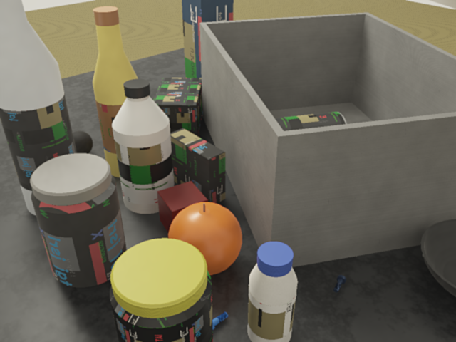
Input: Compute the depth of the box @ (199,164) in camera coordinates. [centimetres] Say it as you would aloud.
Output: fifty-eight centimetres
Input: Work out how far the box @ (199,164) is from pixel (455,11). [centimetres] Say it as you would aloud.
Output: four hundred eighty-six centimetres
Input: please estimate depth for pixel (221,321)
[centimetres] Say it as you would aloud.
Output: forty-five centimetres
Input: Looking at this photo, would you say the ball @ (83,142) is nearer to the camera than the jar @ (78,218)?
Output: no
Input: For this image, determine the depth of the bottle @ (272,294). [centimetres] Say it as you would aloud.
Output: thirty-eight centimetres
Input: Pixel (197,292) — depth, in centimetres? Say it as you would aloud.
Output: thirty-five centimetres
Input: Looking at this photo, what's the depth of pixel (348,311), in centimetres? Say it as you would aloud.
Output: forty-six centimetres
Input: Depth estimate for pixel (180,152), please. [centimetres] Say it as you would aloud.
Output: sixty-one centimetres
